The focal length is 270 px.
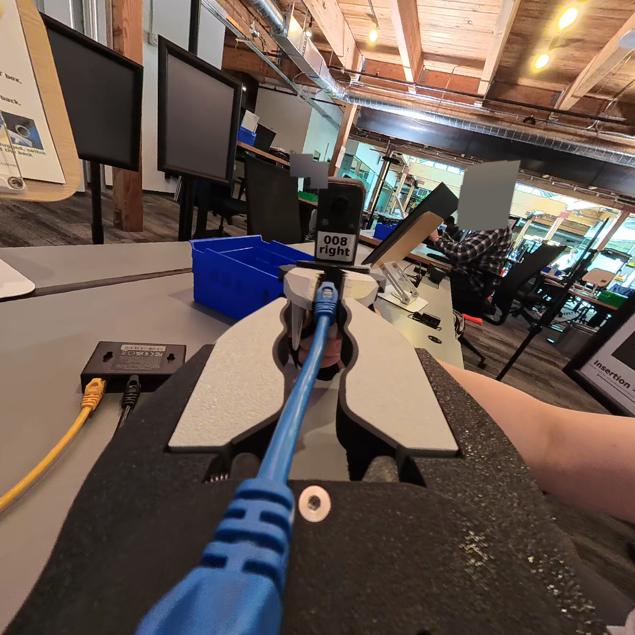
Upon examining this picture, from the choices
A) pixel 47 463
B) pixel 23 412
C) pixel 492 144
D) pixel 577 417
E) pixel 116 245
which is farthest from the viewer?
pixel 492 144

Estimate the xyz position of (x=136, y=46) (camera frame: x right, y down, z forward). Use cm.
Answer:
(-146.7, -219.4, 215.4)

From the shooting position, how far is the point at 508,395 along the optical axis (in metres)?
0.309

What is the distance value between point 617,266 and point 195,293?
5.979 metres

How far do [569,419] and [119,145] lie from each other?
1310 millimetres

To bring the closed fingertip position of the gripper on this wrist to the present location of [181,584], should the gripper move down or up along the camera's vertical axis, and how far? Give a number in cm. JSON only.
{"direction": "down", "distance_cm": 4.8}

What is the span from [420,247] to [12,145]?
2404 mm

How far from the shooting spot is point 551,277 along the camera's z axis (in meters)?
4.116

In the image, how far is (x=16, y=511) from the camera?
0.543 feet

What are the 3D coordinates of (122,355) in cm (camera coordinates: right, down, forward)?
(-19.9, 3.8, 27.2)

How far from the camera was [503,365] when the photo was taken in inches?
97.89

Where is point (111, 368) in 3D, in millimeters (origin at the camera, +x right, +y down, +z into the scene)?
(-196, 48, 254)

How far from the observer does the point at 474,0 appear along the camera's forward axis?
3.253m

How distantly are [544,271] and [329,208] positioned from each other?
6371mm

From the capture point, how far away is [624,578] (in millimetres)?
1057

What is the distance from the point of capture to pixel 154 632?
36 mm

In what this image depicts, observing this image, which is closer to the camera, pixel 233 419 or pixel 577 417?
pixel 233 419

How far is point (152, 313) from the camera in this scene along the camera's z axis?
0.392m

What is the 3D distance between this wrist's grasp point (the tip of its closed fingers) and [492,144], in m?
6.650

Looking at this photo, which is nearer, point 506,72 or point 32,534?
point 32,534

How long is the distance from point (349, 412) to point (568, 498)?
36.9 cm

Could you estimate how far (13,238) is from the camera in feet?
6.294

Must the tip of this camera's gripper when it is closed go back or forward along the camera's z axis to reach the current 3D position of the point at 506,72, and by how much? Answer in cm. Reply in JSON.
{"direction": "forward", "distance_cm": 405.2}

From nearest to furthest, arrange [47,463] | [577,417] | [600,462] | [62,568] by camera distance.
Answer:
[62,568] < [47,463] < [600,462] < [577,417]

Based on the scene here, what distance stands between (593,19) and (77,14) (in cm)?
582.2

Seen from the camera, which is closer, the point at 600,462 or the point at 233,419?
the point at 233,419

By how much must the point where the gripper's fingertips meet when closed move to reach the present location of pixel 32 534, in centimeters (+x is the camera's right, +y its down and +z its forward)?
(-16.9, 13.7, 1.5)
